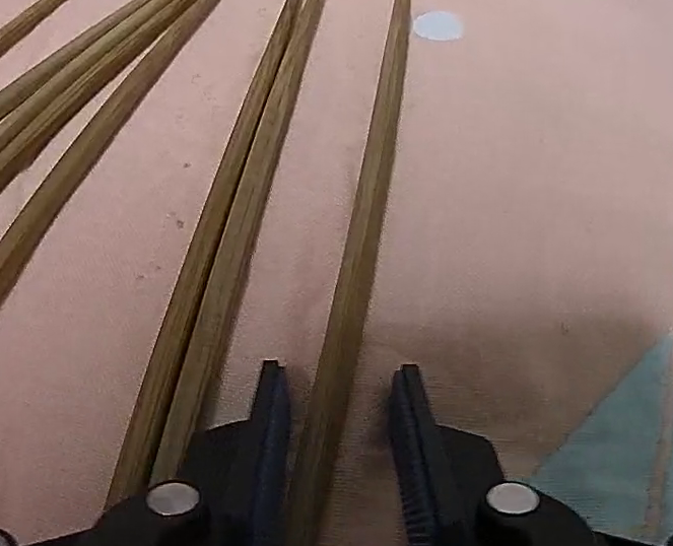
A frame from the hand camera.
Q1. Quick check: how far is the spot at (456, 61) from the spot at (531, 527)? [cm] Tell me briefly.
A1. Around 16.8 centimetres, point to point.

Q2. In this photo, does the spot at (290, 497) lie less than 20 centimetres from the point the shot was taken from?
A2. Yes

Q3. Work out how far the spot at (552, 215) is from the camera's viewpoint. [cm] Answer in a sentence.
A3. That's 16.3 centimetres.

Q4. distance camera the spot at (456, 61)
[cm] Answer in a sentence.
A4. Its depth is about 20.3 centimetres.

